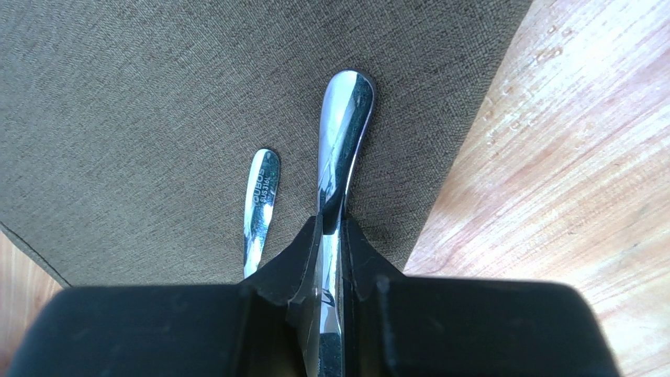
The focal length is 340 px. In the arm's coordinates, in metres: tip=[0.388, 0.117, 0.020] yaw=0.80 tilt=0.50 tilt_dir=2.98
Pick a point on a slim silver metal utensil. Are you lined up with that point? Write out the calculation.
Slim silver metal utensil: pixel (264, 172)
Where the gripper would land: (333, 219)
Gap right in the image ~ -0.030 m
Gap up in the image ~ 0.021 m
Image right, in the arm's axes = (cos(yaw), sin(yaw)) = (cos(0.80), sin(0.80)) = (0.697, 0.717)
Image up, in the arm's axes = (-sin(yaw), cos(yaw)) = (-0.717, 0.697)
Move = gap right * image right + gap up * image up = -0.030 * (0.697, 0.717) + 0.021 * (-0.717, 0.697) = (-0.036, -0.007) m
Goal = tip + move = (0.388, 0.117) + (-0.036, -0.007) = (0.352, 0.110) m
Length of the move = sqrt((-0.036)**2 + (-0.007)**2) = 0.037 m
Lined up (within 0.02 m)? 0.037 >= 0.02, so no
